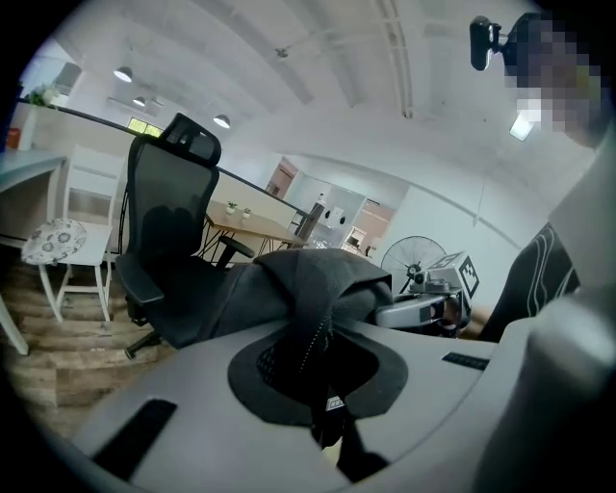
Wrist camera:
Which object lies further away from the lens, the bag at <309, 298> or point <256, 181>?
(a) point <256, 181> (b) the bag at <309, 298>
(a) point <256, 181>
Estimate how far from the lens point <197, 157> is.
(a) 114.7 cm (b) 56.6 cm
(b) 56.6 cm
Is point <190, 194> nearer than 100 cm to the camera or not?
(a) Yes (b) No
(a) Yes
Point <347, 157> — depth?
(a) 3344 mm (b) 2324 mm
(b) 2324 mm
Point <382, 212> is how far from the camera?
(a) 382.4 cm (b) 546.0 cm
(a) 382.4 cm
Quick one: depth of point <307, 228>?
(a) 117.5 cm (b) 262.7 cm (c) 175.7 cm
(b) 262.7 cm
